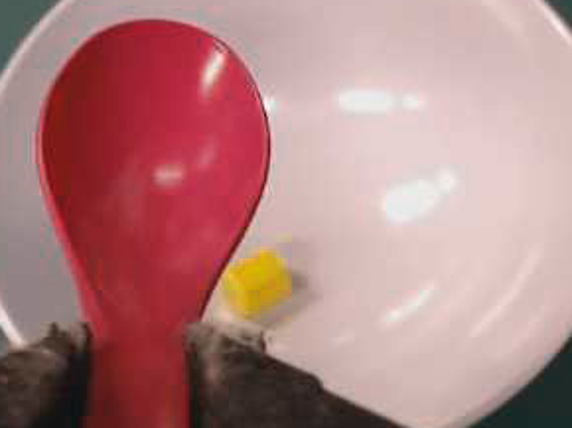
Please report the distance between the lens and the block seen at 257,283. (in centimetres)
The block seen at 257,283 sits about 33.0 centimetres away.
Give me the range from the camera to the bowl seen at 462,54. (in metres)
Looks like 0.339 metres.
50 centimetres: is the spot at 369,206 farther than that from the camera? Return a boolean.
false
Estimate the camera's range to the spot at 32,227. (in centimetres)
Estimated at 31.0 centimetres.
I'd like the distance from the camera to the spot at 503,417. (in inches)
Approximately 13.3 inches.
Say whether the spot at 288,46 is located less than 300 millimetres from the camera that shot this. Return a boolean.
false
